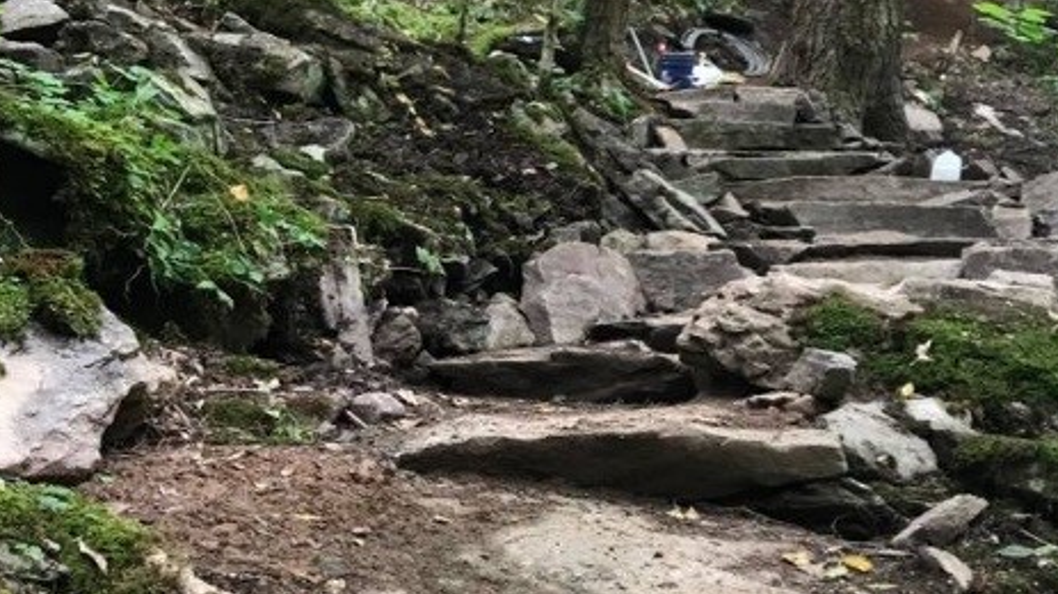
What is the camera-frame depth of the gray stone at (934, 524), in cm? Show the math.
Edge pixels: (903, 548), (981, 497)
Actual span across the view ~ 29.9 cm
Apparent span = sqrt((981 - 903)**2 + (548 - 497)**2) = 93 px
Focal length ~ 1210 px
Distance = focal length * actual span / apparent span = 1210 * 29.9 / 93 = 389.0 cm
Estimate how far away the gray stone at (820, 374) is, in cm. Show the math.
Edge pixels: (793, 362), (853, 387)
Actual span across the view ~ 25.4 cm
Apparent span = sqrt((853 - 793)**2 + (387 - 362)**2) = 65 px
Distance = focal length * actual span / apparent span = 1210 * 25.4 / 65 = 472.8 cm
